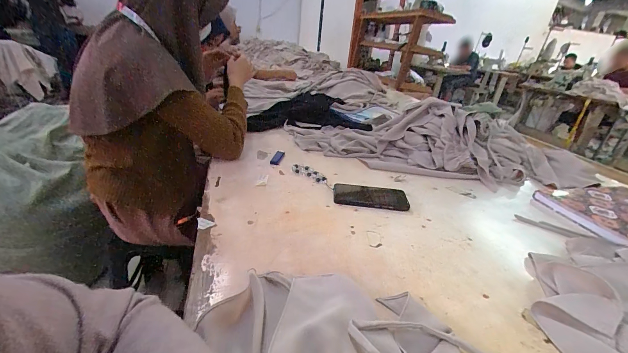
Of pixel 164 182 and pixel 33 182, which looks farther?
pixel 33 182

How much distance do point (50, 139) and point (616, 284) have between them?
1511 mm

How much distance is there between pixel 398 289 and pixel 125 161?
2.245 ft

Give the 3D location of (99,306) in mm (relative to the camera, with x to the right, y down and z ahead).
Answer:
(-199, 120, 257)

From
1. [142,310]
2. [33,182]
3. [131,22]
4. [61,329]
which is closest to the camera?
[61,329]

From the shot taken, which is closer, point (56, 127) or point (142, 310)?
point (142, 310)

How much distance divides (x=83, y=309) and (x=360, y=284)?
313 mm

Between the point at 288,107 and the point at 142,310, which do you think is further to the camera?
the point at 288,107

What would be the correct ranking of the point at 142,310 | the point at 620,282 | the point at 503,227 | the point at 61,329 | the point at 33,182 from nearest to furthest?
the point at 61,329, the point at 142,310, the point at 620,282, the point at 503,227, the point at 33,182

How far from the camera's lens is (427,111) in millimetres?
880

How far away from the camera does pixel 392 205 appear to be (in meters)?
0.596

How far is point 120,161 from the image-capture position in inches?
26.92

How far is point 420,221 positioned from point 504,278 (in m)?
0.162

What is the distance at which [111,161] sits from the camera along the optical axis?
26.93 inches

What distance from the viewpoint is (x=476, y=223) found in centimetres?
57.0

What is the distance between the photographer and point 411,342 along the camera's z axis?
32.4 cm

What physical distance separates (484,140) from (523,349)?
0.617 m

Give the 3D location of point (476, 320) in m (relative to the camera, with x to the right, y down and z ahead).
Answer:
(0.216, 0.191, 0.370)

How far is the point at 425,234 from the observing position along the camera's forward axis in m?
0.529

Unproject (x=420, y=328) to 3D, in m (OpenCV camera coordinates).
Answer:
(0.127, 0.182, 0.332)

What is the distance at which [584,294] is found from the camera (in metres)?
0.384

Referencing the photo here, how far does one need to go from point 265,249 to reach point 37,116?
1.096 m

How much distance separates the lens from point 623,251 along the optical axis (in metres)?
0.445
